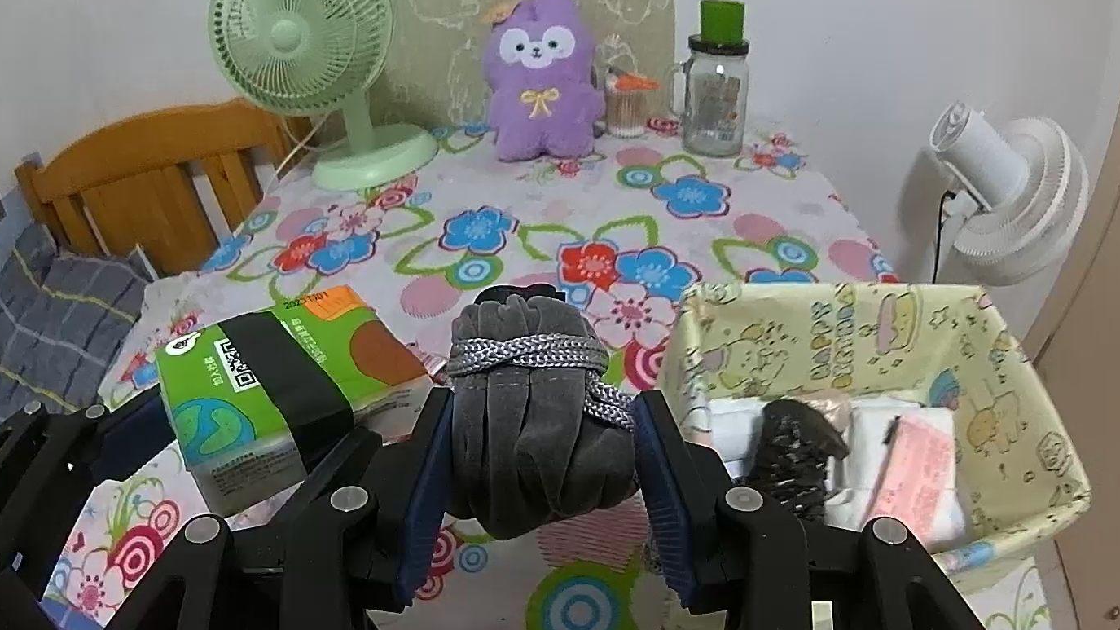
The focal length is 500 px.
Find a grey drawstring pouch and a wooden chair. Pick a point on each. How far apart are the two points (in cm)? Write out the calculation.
Grey drawstring pouch: at (538, 418), depth ≈ 10.7 cm
Wooden chair: at (149, 174), depth ≈ 72.8 cm
Gap across the image ≈ 79.1 cm
Depth gap = 72.8 - 10.7 = 62.1 cm
Total distance = √(gap across the image² + depth gap²) = √(79.1² + 62.1²) = 100.6 cm
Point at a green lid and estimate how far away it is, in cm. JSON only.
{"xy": [723, 19], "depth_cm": 47.5}
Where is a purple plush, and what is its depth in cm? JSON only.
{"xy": [540, 77], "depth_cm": 55.0}
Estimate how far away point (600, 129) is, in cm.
64.6
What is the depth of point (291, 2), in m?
0.40
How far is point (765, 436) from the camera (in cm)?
21.8
